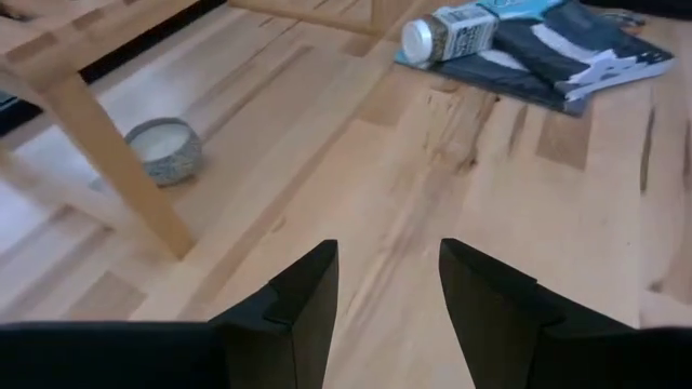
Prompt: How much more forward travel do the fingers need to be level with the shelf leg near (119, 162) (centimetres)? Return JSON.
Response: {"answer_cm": 9.3}

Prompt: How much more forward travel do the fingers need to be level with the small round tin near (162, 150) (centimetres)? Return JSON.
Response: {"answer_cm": 19.5}

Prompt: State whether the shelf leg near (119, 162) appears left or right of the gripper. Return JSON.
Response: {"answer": "left"}

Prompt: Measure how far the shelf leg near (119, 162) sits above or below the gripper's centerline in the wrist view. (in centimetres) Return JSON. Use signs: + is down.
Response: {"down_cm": -0.8}

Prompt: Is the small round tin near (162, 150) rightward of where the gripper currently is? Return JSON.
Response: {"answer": false}

